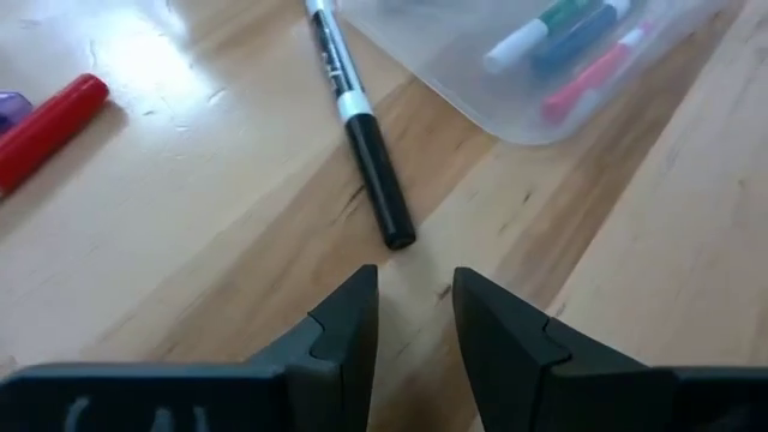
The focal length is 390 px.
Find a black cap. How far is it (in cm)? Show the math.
Position in the image: (359, 132)
Opposite edges: (365, 186), (397, 175)
Span in pixels = sqrt((397 - 365)^2 + (186 - 175)^2) = 34 px
Physical span ≈ 1.1 cm
Distance = focal length * physical span / span in pixels = 390 * 1.1 / 34 = 12.6 cm
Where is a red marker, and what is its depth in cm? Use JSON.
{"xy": [49, 126], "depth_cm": 12.8}
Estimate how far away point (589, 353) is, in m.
0.062
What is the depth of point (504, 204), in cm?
13.1
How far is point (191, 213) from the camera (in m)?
0.122
